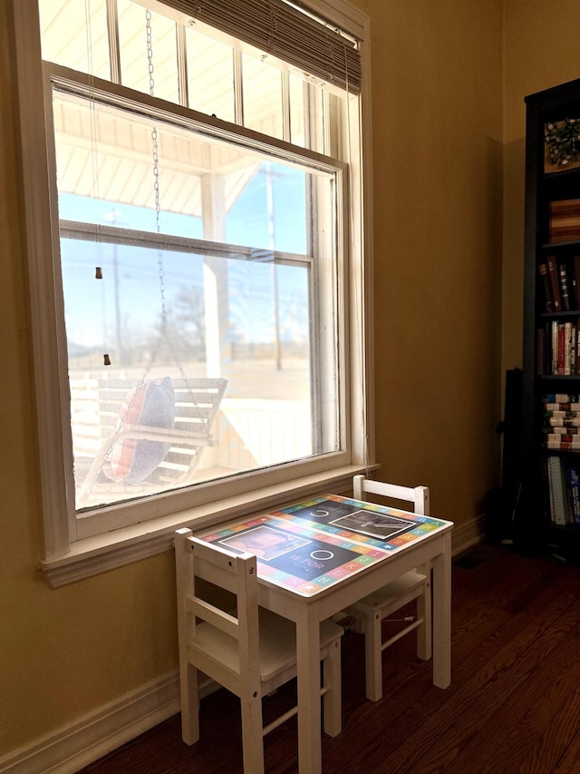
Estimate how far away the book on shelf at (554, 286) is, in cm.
290.4
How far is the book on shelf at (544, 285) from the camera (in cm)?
292.4
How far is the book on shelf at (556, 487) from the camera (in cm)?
294.3
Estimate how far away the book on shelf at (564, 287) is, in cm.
288.5
